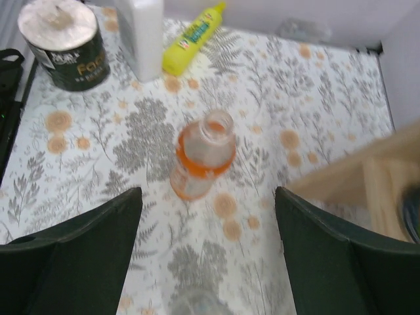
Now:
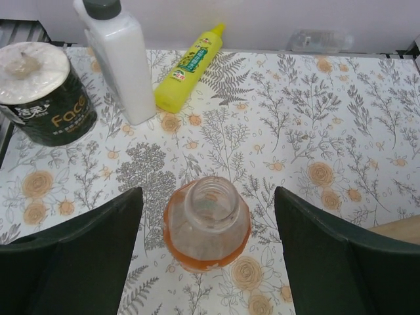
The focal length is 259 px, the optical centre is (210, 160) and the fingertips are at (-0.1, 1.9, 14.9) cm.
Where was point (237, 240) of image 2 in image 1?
[227, 157]
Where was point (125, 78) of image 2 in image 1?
[143, 40]
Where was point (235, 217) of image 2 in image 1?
[230, 138]
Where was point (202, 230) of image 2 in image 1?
[208, 141]
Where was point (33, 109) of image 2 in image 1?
[66, 57]
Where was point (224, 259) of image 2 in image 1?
[216, 168]
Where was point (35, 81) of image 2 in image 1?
[69, 33]
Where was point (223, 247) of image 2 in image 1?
[217, 158]
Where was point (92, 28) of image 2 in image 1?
out of view
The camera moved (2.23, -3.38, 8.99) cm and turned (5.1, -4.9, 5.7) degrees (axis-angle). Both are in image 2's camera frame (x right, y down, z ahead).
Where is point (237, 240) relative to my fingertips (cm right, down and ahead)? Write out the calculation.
Same point in image 1: (227, 157)
Lens distortion: small
Corrected for the turn = (227, 157) rotated by (-5.1, 4.9, -5.7) degrees = (250, 177)
Disparity in y = 177 - 240 = -63 px
Pixels from centre = 177 - 160 = 17 px
Depth = (focal length * move down - pixels from centre * move ahead) / disparity = (259 * (-3.38) - 17 * 8.99) / (-63) = (-875.42 - 152.83) / (-63) = -1028.25 / (-63) = 16.3 cm
Right of the camera = (x - centre x) * depth / focal length = (237 - 210) * 16.3 / 259 = 1.7 cm
Down from the camera = (y - centre y) * depth / focal length = (240 - 160) * 16.3 / 259 = 5.0 cm
Offset = (right, down, depth) - fingertips = (1.7, 5.0, 16.3) - (-0.1, 1.9, 14.9) = (1.8, 3.1, 1.4) cm
Would closing now pinch that exact spot? no
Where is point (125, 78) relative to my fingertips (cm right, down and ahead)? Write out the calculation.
Same point in image 1: (143, 40)
Lens distortion: small
Corrected for the turn = (143, 40) rotated by (-5.1, 4.9, -5.7) degrees = (158, 75)
Disparity in x = 158 - 125 = 33 px
Pixels from centre = 158 - 210 = -52 px
Depth = (focal length * move right - pixels from centre * move ahead) / disparity = (259 * 2.23 - (-52) * 8.99) / 33 = (577.57 - (-467.48)) / 33 = 1045.05 / 33 = 31.7 cm
Right of the camera = (x - centre x) * depth / focal length = (125 - 210) * 31.7 / 259 = -10.4 cm
Down from the camera = (y - centre y) * depth / focal length = (78 - 160) * 31.7 / 259 = -10.0 cm
Offset = (right, down, depth) - fingertips = (-10.4, -10.0, 31.7) - (-0.1, 1.9, 14.9) = (-10.3, -11.9, 16.8) cm
Would closing now pinch that exact spot? no
